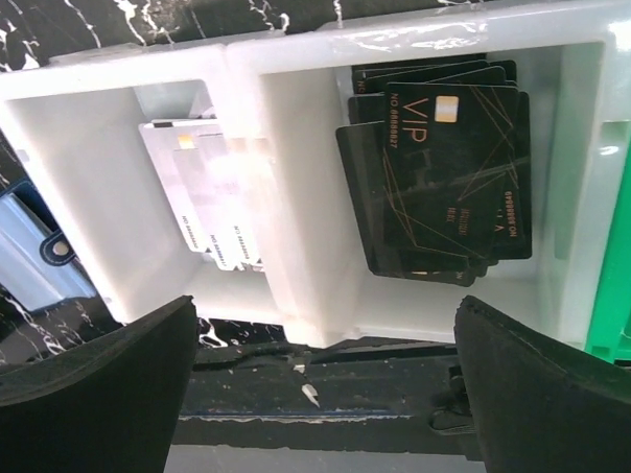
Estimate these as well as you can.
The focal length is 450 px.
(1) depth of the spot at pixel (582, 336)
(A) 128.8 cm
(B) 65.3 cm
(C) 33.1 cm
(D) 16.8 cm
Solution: D
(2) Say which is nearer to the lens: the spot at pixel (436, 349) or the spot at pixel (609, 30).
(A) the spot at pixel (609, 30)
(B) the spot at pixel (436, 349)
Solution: A
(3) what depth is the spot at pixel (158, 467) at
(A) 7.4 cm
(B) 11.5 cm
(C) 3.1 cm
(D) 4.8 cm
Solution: B
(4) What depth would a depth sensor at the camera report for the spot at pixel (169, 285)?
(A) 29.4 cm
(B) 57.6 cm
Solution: A
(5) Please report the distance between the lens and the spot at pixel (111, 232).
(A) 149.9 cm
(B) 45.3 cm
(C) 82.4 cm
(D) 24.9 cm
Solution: D
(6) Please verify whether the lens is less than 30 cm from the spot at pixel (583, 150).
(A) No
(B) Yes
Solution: B
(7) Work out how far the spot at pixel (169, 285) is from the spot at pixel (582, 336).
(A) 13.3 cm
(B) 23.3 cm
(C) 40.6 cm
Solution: B
